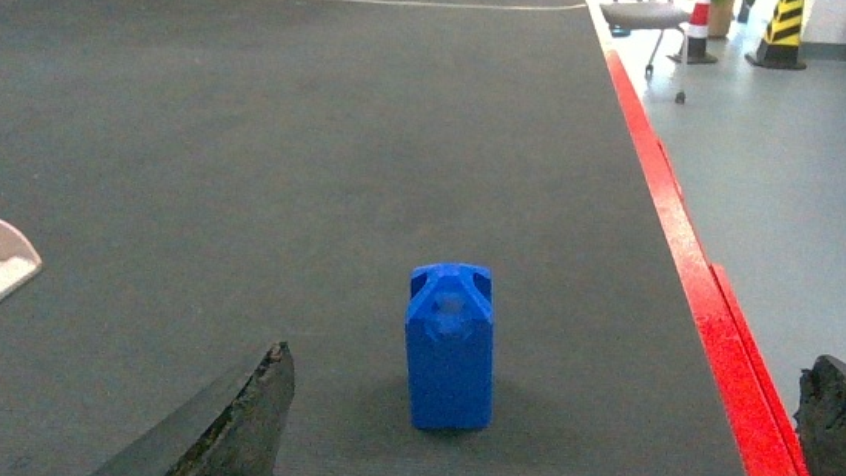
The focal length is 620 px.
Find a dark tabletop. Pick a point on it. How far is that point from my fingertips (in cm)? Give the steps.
Where the fingertips would meet: pixel (543, 369), depth: about 10.1 cm
Dark tabletop: pixel (295, 156), depth: about 67.6 cm
Forward = object depth - fingertip depth = 67.6 - 10.1 = 57.5 cm
Right of the fingertips: about -22.0 cm
Down from the fingertips: about -10.3 cm
Total distance = sqrt(forward^2 + right^2 + down^2) = sqrt(57.5^2 + (-22.0)^2 + (-10.3)^2) = 62.4 cm
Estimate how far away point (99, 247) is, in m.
0.512
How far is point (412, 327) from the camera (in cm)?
31.2
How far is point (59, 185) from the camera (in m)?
0.603
